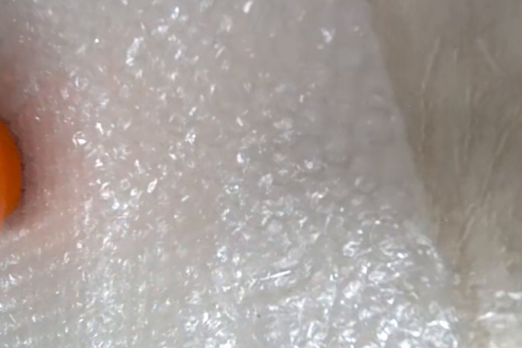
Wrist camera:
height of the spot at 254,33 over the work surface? It's 0.0 cm up.
